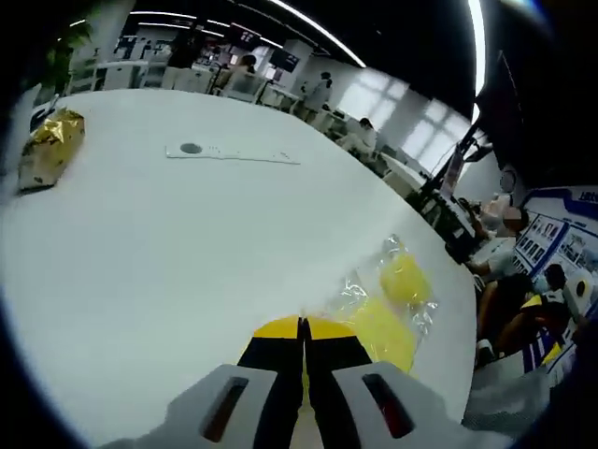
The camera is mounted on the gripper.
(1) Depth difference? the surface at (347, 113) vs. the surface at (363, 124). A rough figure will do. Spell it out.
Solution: one hundred twenty-five centimetres
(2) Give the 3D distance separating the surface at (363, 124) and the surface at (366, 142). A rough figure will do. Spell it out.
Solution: thirty-eight centimetres
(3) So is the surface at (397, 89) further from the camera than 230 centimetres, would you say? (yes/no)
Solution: yes
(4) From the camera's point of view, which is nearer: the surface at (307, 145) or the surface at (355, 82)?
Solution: the surface at (307, 145)
